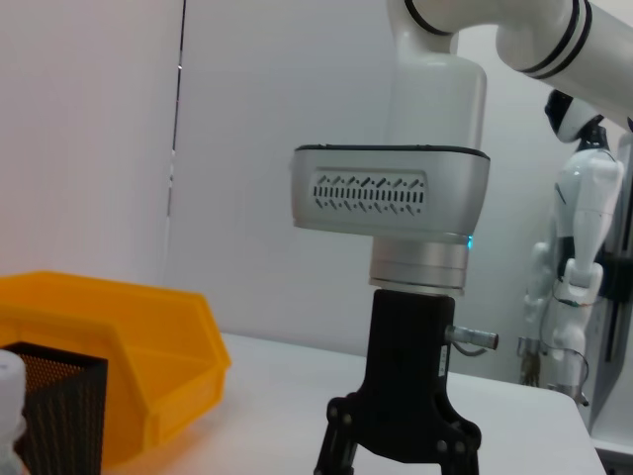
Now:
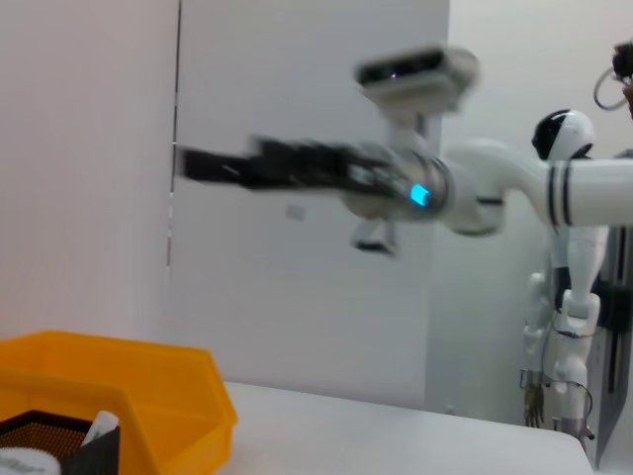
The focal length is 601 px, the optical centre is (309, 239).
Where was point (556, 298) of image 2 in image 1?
[559, 267]
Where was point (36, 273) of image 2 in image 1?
[31, 213]
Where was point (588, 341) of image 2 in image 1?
[589, 310]
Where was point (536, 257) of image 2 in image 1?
[542, 227]
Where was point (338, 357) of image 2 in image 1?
[335, 312]
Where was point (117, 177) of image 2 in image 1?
[116, 120]
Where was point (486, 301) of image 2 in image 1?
[488, 268]
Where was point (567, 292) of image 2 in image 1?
[570, 261]
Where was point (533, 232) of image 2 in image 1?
[540, 200]
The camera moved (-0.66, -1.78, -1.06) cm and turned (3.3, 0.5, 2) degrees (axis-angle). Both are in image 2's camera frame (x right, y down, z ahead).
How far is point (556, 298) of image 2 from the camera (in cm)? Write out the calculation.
In image 1: (559, 267)
Lens distortion: small
Corrected for the turn = (559, 267) rotated by (-3.3, -0.5, -2) degrees = (555, 293)
Parallax in y = 293 - 298 = -5 px, too small to triangulate
Depth ≈ 201.7 cm
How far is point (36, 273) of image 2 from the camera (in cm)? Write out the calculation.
In image 1: (31, 213)
Lens distortion: small
Corrected for the turn = (31, 213) rotated by (-3.3, -0.5, -2) degrees = (25, 257)
Parallax in y = 257 - 273 = -16 px
Pixels from centre = 257 - 239 = 18 px
Depth = (focal length · move down - pixels from centre · move ahead) / parallax = (601 · (-1.78) - 18 · (-1.06)) / (-16) = (-1069.78 - (-19.08)) / (-16) = -1050.7 / (-16) = 65.7 cm
